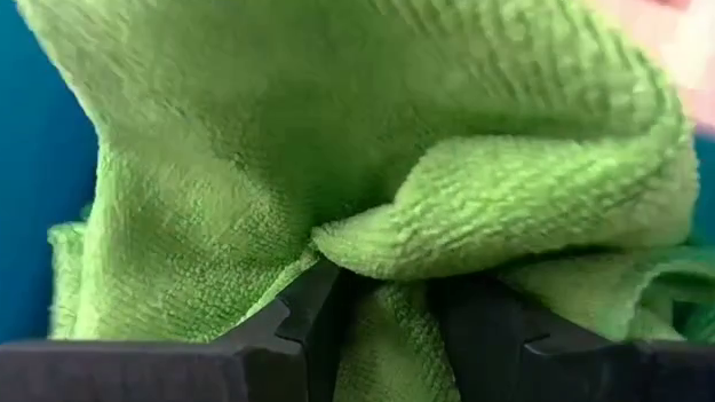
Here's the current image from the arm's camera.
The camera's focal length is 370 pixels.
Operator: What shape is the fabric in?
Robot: It is bunched up into an irregular, folded shape.
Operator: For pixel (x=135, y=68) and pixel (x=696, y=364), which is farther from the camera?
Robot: Pixel (x=135, y=68)
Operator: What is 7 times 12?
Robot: 84
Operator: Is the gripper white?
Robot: No, it's black.
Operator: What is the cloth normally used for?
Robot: It is normally used for wiping, cleaning or drying things.
